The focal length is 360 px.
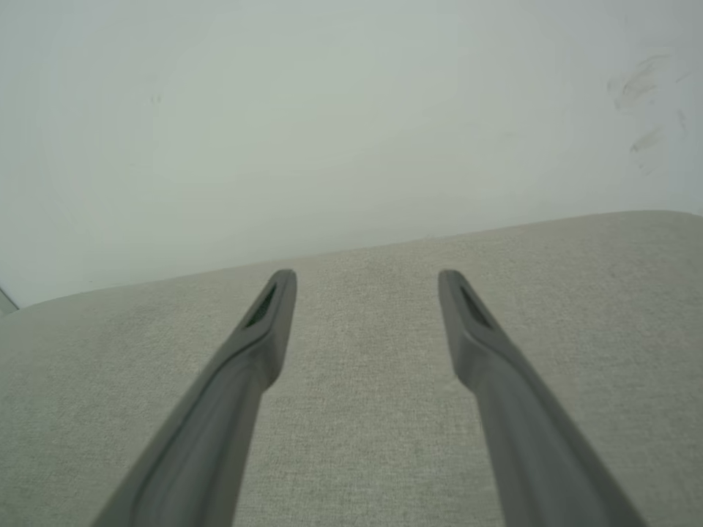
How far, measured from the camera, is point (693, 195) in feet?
1.866

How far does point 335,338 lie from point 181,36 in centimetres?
53.6

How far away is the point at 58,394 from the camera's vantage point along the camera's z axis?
36.4cm

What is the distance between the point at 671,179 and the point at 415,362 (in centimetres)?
59.5

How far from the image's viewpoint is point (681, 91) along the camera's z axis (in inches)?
19.60

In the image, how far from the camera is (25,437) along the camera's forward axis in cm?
32.1

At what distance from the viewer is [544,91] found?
20.60 inches

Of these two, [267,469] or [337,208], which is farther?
[337,208]

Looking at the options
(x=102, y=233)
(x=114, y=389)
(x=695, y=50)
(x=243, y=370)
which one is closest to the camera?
(x=243, y=370)

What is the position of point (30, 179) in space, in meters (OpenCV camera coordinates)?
(-0.645, -0.168, 0.710)

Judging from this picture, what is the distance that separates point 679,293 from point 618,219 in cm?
15.9

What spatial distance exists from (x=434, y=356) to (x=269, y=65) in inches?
19.96

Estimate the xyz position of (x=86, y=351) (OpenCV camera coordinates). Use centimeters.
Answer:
(-30.9, 10.3, 41.8)

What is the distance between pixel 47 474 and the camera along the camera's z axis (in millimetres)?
281

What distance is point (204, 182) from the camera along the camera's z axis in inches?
26.24

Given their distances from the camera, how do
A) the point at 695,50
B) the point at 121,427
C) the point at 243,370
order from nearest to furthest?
the point at 243,370 < the point at 121,427 < the point at 695,50

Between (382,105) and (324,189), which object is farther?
(324,189)

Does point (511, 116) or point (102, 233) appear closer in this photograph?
point (511, 116)

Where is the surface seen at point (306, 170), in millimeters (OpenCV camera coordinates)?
(-79, -164, 630)

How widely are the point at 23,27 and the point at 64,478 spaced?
0.710 metres

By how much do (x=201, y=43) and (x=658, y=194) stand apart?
790mm

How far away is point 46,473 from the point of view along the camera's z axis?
28.3 centimetres

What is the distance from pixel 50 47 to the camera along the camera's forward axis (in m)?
0.580
